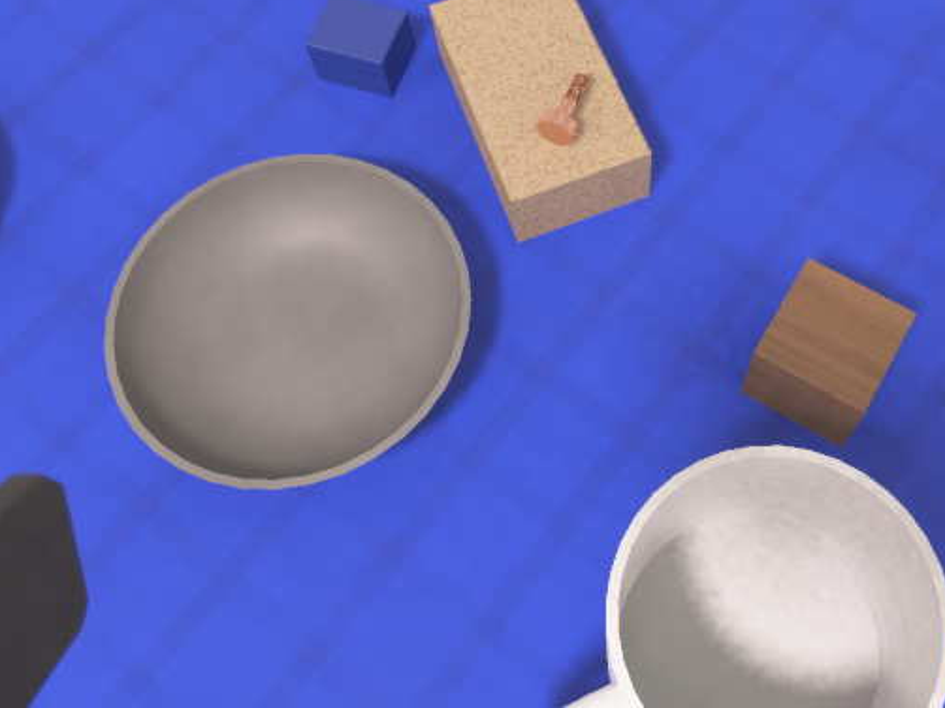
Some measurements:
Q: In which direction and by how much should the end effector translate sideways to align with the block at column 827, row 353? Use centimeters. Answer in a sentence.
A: Measured left/right from the fingertips, the block at column 827, row 353 sits 6.0 cm right.
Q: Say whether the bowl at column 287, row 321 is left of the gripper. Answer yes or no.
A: yes
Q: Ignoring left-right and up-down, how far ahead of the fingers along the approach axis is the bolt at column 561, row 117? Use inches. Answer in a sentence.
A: To be level with the bolt at column 561, row 117, the gripper must still advance 11.4 in.
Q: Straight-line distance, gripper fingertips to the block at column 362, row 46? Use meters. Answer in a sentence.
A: The block at column 362, row 46 sits 0.353 m from the gripper's fingertips.
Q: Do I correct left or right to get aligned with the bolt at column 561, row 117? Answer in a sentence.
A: The side of the gripper that the bolt at column 561, row 117 is on is the left.
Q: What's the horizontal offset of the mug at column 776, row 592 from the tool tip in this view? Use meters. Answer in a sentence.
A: Lining my fingers up with the mug at column 776, row 592 takes a sideways move of 0.044 m right.
